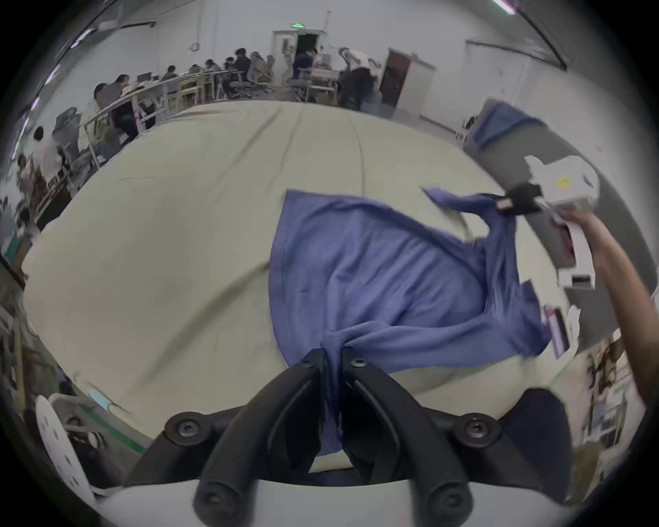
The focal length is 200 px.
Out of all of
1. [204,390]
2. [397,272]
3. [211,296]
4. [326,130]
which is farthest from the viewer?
[326,130]

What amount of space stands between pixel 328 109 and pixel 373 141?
19.81 inches

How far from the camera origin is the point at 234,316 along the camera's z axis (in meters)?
0.208

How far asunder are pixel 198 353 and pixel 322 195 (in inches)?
12.71

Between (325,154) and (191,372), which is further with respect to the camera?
(325,154)

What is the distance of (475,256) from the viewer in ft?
1.053

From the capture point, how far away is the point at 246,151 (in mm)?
433

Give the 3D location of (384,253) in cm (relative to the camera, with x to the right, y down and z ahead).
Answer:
(8.5, -1.6, 29.4)

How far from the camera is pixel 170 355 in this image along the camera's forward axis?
16.0 centimetres

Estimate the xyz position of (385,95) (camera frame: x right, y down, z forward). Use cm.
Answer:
(190.8, -572.0, 484.1)

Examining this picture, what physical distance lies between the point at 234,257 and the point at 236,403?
0.613 feet

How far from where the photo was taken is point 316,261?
0.872ft

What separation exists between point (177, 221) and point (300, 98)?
406.5cm

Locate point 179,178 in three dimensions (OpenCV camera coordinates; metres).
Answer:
(-0.348, -0.200, 0.338)

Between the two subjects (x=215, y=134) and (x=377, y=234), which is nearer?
(x=377, y=234)

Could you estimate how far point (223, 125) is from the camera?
1.809ft

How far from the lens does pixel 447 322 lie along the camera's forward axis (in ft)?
0.800

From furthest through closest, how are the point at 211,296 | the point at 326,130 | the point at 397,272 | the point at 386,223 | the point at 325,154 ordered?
the point at 326,130 → the point at 325,154 → the point at 386,223 → the point at 397,272 → the point at 211,296

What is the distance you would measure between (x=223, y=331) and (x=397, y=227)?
1.042ft

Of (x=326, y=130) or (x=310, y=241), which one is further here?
(x=326, y=130)

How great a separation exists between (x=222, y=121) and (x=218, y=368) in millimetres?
875

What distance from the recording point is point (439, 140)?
1056mm

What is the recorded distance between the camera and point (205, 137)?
1.561ft
